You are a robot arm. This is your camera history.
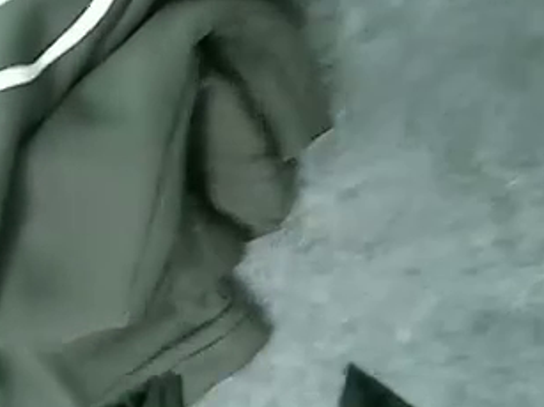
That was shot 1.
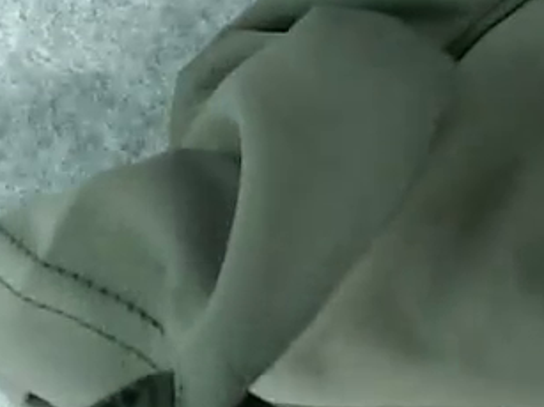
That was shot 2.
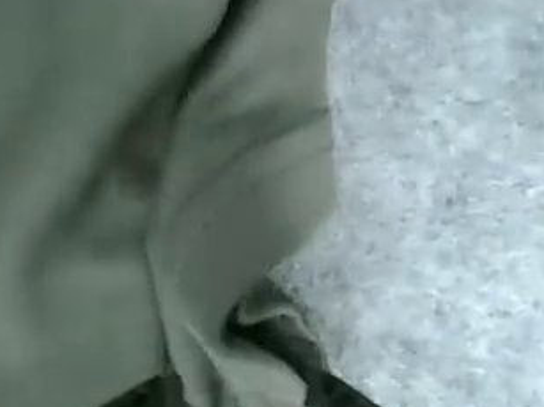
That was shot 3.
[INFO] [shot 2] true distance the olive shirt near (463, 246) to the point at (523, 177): 1.5 centimetres
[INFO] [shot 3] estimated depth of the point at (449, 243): 15.3 centimetres
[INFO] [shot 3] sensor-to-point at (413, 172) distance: 14.5 centimetres
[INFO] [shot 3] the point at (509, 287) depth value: 15.9 centimetres
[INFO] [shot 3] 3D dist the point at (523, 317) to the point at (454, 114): 4.9 centimetres
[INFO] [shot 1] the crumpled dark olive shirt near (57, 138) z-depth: 16.0 centimetres
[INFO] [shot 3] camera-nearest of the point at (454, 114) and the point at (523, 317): the point at (454, 114)
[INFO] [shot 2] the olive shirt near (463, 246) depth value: 14.3 centimetres
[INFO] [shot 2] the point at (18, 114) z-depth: 15.6 centimetres
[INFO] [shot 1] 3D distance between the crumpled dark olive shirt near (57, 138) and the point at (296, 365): 9.9 centimetres
